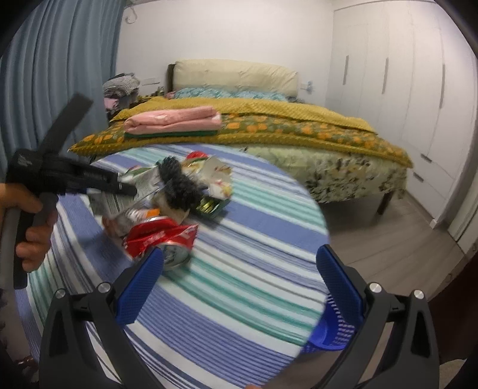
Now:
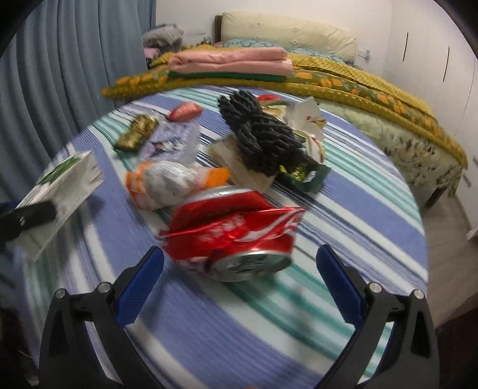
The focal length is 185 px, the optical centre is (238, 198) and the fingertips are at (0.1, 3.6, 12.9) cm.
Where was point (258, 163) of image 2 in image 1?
[175, 204]
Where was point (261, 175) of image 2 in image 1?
[180, 211]
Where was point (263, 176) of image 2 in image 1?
[181, 212]
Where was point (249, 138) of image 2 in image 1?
[169, 190]
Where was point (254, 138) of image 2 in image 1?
[172, 190]
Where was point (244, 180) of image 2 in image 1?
[169, 215]
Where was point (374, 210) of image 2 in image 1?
[269, 223]
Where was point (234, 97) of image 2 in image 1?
[164, 162]
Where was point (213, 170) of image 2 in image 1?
[151, 210]
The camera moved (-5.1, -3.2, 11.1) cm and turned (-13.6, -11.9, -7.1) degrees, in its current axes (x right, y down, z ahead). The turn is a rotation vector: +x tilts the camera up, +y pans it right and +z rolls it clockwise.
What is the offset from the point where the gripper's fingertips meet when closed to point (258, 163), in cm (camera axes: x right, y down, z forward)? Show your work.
Same point in image 1: (175, 204)
Lens distortion: too large to triangulate
Estimated depth ≈ 15.4 cm
Right of the camera = (x - centre x) × depth / focal length = (258 - 238) × 15.4 / 185 = 1.7 cm
Down from the camera = (y - centre y) × depth / focal length = (163 - 198) × 15.4 / 185 = -2.9 cm
Offset = (right, down, depth) - fingertips = (1.7, -2.9, 15.4) - (0.1, 3.6, 12.9) = (1.6, -6.5, 2.5) cm
If I closed now, would that point be between the fingertips? no
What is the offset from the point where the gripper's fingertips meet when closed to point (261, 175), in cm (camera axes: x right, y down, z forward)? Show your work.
Same point in image 1: (180, 211)
Lens distortion: too large to triangulate
Estimated depth ≈ 16.5 cm
Right of the camera = (x - centre x) × depth / focal length = (261 - 238) × 16.5 / 185 = 2.1 cm
Down from the camera = (y - centre y) × depth / focal length = (175 - 198) × 16.5 / 185 = -2.1 cm
Offset = (right, down, depth) - fingertips = (2.1, -2.1, 16.5) - (0.1, 3.6, 12.9) = (2.0, -5.7, 3.6) cm
If I closed now, would that point be between the fingertips? no
